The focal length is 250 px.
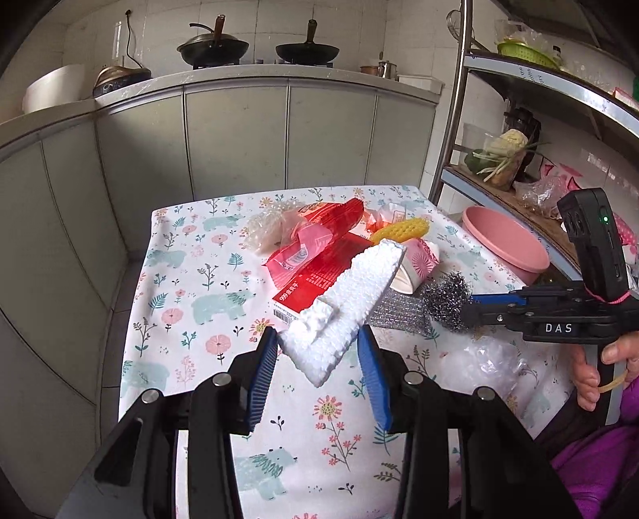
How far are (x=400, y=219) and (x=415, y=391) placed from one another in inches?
11.47

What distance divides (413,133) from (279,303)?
1.217 metres

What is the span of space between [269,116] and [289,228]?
74.7 centimetres

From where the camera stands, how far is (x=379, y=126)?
3.298ft

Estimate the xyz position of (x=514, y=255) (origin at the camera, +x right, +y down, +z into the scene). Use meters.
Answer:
(0.479, -0.017, 0.473)

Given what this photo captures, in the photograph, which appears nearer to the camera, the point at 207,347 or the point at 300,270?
the point at 207,347

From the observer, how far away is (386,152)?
1.104 meters

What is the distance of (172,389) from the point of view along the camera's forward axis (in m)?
0.151

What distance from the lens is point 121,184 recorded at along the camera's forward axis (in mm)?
723

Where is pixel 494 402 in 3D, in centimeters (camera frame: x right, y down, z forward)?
(5.7, 4.5, 5.5)

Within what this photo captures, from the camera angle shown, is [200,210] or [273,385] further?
[200,210]

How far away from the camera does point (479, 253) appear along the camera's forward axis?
343 millimetres

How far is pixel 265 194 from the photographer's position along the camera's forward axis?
0.414 m

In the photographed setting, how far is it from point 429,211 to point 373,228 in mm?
184

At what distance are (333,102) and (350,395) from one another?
1.031 m

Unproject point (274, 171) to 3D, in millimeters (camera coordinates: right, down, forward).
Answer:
(-185, -369, 982)

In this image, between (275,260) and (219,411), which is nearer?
(219,411)

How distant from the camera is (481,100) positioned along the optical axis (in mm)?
760

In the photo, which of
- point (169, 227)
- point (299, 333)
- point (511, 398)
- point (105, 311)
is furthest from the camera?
point (105, 311)

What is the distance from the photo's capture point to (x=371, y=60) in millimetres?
1154

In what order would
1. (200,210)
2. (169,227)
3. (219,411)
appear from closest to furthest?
(219,411)
(169,227)
(200,210)

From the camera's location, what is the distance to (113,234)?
0.765 metres

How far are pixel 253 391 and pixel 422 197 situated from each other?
0.498m
